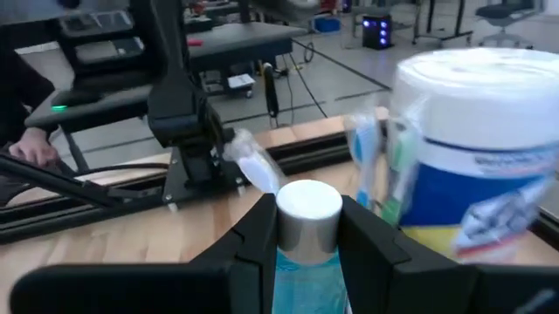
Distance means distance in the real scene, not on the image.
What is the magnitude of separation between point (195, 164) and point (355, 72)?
11.650ft

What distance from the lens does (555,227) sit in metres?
0.305

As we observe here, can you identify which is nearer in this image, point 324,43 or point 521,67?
point 521,67

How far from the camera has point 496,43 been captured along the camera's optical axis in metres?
3.719

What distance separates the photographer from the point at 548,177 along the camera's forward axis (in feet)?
0.566

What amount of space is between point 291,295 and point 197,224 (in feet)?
1.068

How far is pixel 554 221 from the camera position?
31.1cm

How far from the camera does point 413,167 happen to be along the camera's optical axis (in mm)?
184

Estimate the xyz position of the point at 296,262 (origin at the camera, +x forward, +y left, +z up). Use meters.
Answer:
(0.094, -0.006, -0.035)

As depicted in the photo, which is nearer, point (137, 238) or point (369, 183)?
point (369, 183)

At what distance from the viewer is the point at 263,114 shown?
2850 mm

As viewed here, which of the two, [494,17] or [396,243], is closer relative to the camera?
[396,243]

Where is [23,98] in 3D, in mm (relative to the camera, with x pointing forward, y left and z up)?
(1099, 999, 234)

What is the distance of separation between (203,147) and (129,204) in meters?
0.145

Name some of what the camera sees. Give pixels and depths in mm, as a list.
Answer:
- tub (479, 166): 168 mm
- silver cap (307, 214): 88 mm

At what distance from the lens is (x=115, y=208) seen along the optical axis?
42.7 centimetres

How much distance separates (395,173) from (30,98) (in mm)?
1447

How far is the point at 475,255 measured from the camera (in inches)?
7.99
